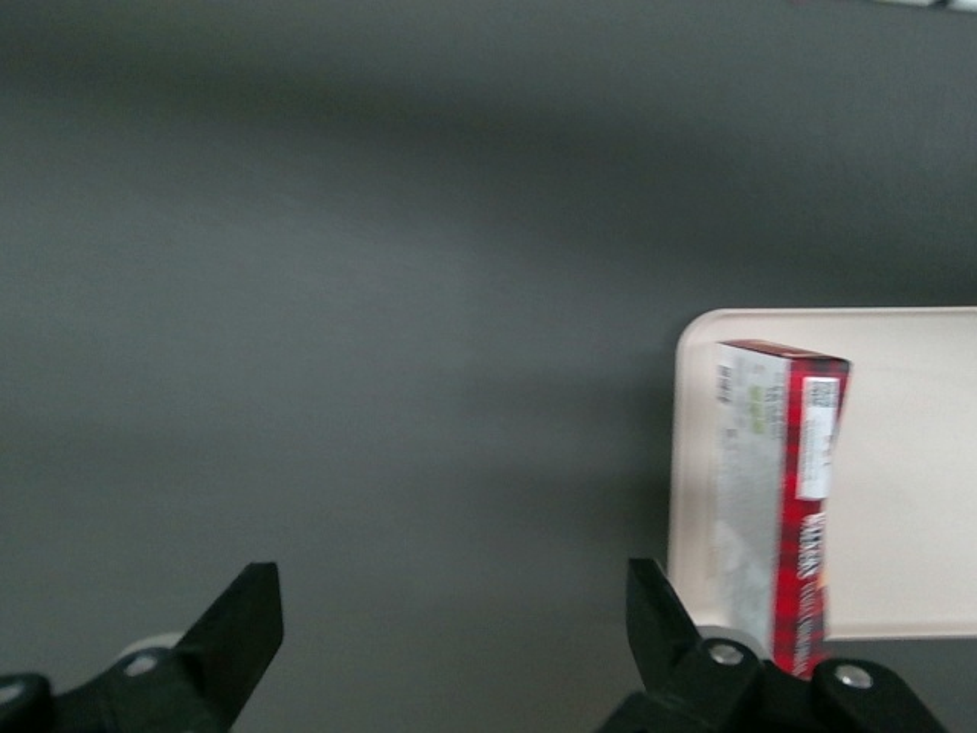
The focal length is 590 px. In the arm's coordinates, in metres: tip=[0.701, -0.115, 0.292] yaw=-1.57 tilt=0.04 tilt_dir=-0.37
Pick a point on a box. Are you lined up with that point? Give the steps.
Box: at (779, 504)
Spot straight below the gripper: (468, 396)
Gap right in the image ≈ 0.194 m
Gap up in the image ≈ -0.055 m
Image right, in the arm's axes = (cos(yaw), sin(yaw)) = (cos(-1.57), sin(-1.57)) = (0.001, -1.000)
Image up, in the arm's axes = (-sin(yaw), cos(yaw)) = (1.000, 0.001)
Move = gap right · image right + gap up · image up = 0.194 · (0.001, -1.000) + (-0.055) · (1.000, 0.001) = (-0.055, -0.194) m
New position = tip + move = (0.701, -0.115) + (-0.055, -0.194) = (0.646, -0.309) m
Distance to move = √((-0.055)² + (-0.194)²) = 0.202 m
Lined up (within 0.02 m)? 0.202 ≥ 0.02, so no
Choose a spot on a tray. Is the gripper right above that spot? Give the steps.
Tray: at (909, 458)
Spot straight below the gripper: (468, 396)
Gap right in the image ≈ 0.341 m
Gap up in the image ≈ -0.052 m
Image right, in the arm's axes = (cos(yaw), sin(yaw)) = (cos(-1.57), sin(-1.57)) = (0.001, -1.000)
Image up, in the arm's axes = (-sin(yaw), cos(yaw)) = (1.000, 0.001)
Move = gap right · image right + gap up · image up = 0.341 · (0.001, -1.000) + (-0.052) · (1.000, 0.001) = (-0.052, -0.341) m
New position = tip + move = (0.701, -0.115) + (-0.052, -0.341) = (0.649, -0.456) m
Distance to move = √((-0.052)² + (-0.341)²) = 0.345 m
Lined up (within 0.02 m)? 0.345 ≥ 0.02, so no
